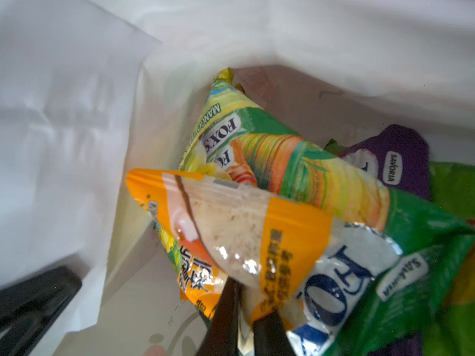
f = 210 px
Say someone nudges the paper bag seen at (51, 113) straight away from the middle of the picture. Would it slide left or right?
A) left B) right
A) left
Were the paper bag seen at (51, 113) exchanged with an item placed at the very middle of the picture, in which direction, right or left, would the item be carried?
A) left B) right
A) left
